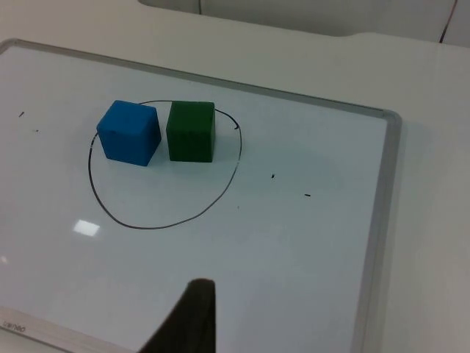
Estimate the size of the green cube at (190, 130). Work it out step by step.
Actual span ≈ 6.6 cm
Edges: (190, 101), (190, 161)
Span in the image = 161 - 101 = 60 px
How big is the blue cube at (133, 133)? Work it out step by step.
Actual span ≈ 7.6 cm
Edges: (97, 126), (160, 139)
Span in the image = √((160 - 97)² + (139 - 126)²) = 64 px
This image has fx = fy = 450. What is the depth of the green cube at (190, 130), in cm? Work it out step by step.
Distance from the camera = focal length × actual span / span in the image = 450 × 6.6 / 60 = 49.5 cm
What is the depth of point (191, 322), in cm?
9.2
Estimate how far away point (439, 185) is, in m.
0.498
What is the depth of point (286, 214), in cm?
46.6
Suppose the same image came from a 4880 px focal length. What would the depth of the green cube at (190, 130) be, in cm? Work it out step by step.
Distance from the camera = focal length × actual span / span in the image = 4880 × 6.6 / 60 = 536.8 cm
